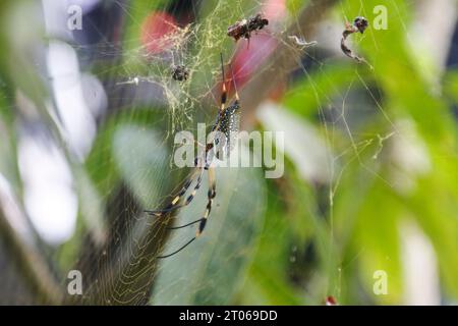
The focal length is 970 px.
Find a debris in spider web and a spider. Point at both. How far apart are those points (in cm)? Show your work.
Debris in spider web: at (350, 31), depth ≈ 45.3 cm
Spider: at (228, 131), depth ≈ 43.4 cm
Difference across the image ≈ 7.4 cm
Depth difference = 45.3 - 43.4 = 1.9 cm
Total distance = sqrt(difference across the image^2 + depth difference^2) = sqrt(7.4^2 + 1.9^2) = 7.6 cm
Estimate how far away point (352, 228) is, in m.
0.513
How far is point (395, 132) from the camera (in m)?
0.490
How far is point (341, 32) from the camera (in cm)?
46.1
